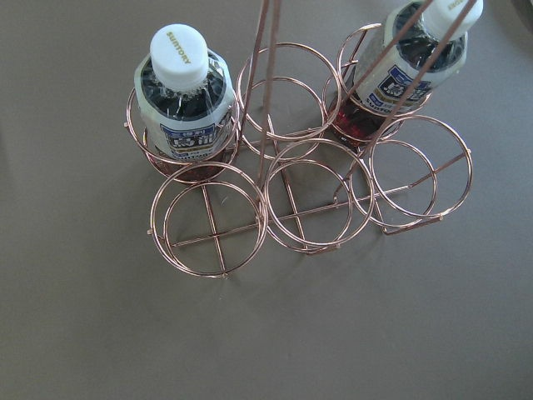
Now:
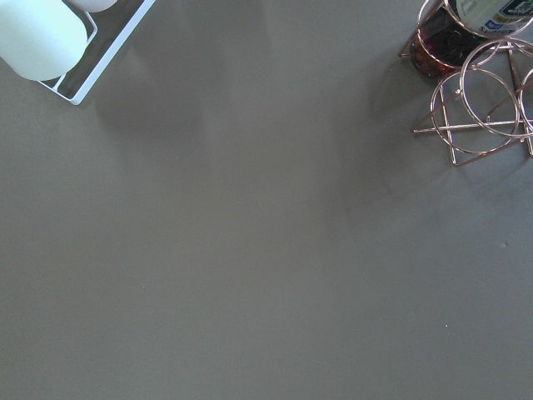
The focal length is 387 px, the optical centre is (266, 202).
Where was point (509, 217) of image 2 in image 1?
[290, 323]
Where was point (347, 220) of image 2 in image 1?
[109, 359]
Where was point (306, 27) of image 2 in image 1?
[51, 144]
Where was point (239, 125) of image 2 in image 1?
out of view
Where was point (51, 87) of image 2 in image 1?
out of view
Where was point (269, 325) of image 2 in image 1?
out of view
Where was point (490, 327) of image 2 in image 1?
out of view
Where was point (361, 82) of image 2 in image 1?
[116, 198]
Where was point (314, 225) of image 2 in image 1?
[70, 372]
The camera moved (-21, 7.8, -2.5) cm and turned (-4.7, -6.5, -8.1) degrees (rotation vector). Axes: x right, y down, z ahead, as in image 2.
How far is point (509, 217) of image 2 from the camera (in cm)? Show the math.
In image 1: (290, 323)
Lens distortion: small
Corrected for the turn = (290, 323) rotated by (4.7, 6.5, 8.1) degrees = (318, 295)
Disparity in x = 318 - 509 = -191 px
Pixels from centre = 318 - 266 = 52 px
Depth = (focal length × move right - pixels from centre × move ahead) / disparity = (387 × (-21) - 52 × (-2.5)) / (-191) = (-8127 - (-130)) / (-191) = -7997 / (-191) = 41.9 cm
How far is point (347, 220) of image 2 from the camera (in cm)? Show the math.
In image 1: (109, 359)
Lens distortion: small
Corrected for the turn = (109, 359) rotated by (4.7, 6.5, 8.1) degrees = (145, 299)
Disparity in x = 145 - 347 = -202 px
Pixels from centre = 145 - 266 = -121 px
Depth = (focal length × move right - pixels from centre × move ahead) / disparity = (387 × (-21) - (-121) × (-2.5)) / (-202) = (-8127 - 302.5) / (-202) = -8429.5 / (-202) = 41.7 cm
